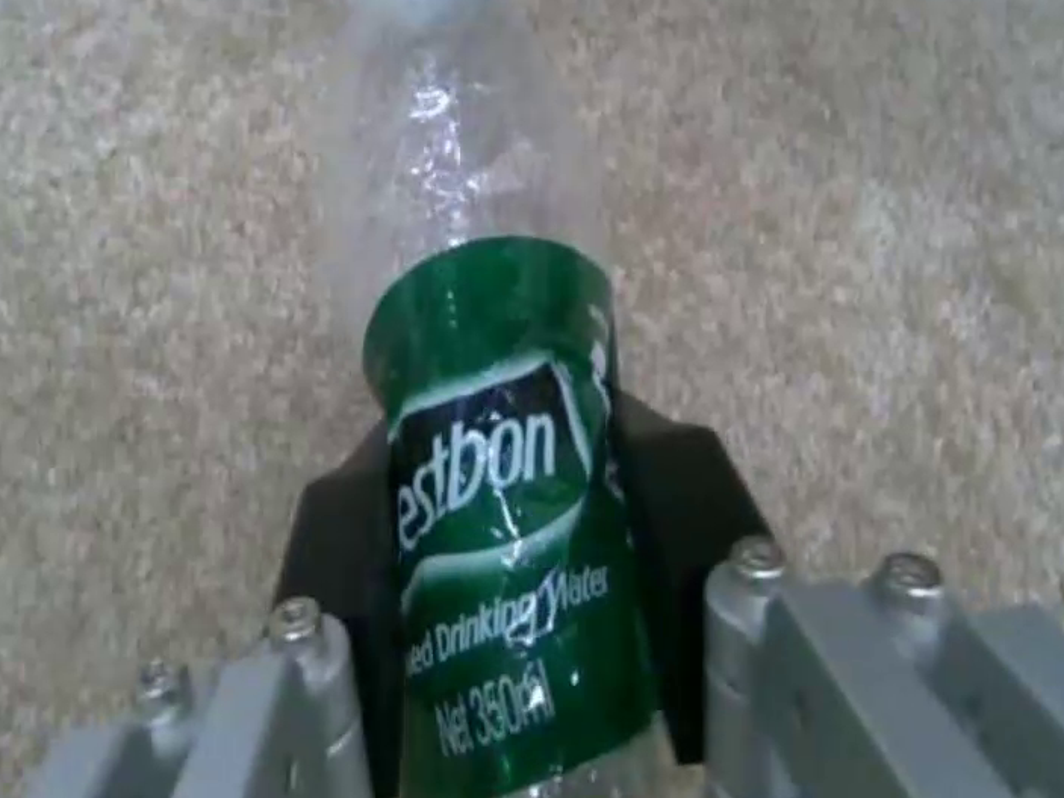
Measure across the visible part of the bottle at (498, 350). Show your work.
Real size ≈ 3.8 cm
Opposite edges: (364, 366), (612, 337)
Apparent size = sqrt((612 - 364)^2 + (366 - 337)^2) = 250 px
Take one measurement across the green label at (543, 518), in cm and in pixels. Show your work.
Real size ≈ 3.1 cm
Opposite edges: (395, 531), (626, 512)
Apparent size = sqrt((626 - 395)^2 + (531 - 512)^2) = 232 px
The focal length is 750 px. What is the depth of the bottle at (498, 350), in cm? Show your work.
Distance from the camera = focal length * real size / apparent size = 750 * 3.8 / 250 = 11.4 cm
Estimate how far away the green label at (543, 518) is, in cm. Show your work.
Distance from the camera = focal length * real size / apparent size = 750 * 3.1 / 232 = 10.0 cm
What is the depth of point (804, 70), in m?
0.200
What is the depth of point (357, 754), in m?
0.084
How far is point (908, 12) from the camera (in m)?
0.215
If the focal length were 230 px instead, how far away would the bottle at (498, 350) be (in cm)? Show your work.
Distance from the camera = focal length * real size / apparent size = 230 * 3.8 / 250 = 3.5 cm
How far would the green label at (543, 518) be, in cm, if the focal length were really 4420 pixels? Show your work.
Distance from the camera = focal length * real size / apparent size = 4420 * 3.1 / 232 = 59.1 cm
